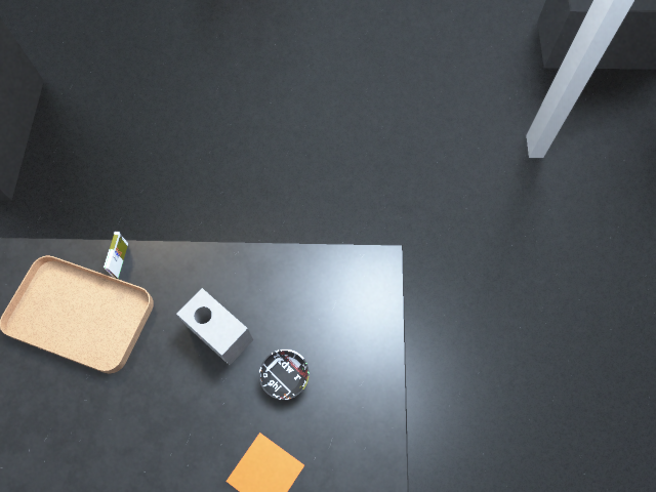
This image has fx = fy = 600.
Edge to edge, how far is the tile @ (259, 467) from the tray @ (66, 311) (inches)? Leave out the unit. 10
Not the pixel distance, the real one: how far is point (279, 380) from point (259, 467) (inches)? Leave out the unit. 6
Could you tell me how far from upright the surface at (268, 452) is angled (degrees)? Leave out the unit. 90
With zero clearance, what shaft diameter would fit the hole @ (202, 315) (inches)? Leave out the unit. 1
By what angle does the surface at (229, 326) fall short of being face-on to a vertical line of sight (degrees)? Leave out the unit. 0
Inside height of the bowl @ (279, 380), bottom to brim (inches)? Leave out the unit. 1
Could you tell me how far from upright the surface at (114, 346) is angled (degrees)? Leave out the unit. 90
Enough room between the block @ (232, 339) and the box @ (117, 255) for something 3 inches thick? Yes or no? Yes
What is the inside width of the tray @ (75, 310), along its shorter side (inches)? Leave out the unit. 6
